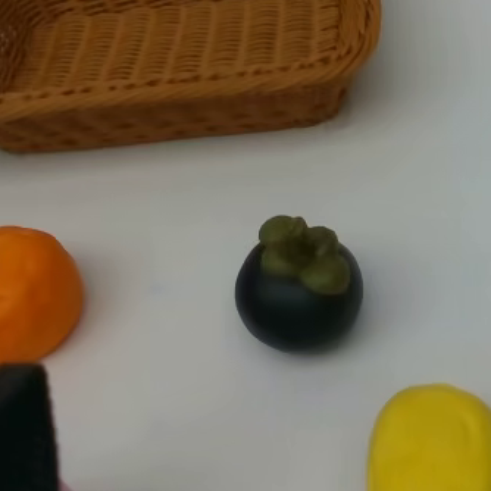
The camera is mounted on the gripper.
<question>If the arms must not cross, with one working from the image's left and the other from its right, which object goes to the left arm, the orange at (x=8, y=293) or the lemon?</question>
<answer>the orange</answer>
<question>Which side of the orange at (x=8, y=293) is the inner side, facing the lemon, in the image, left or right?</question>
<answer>right</answer>
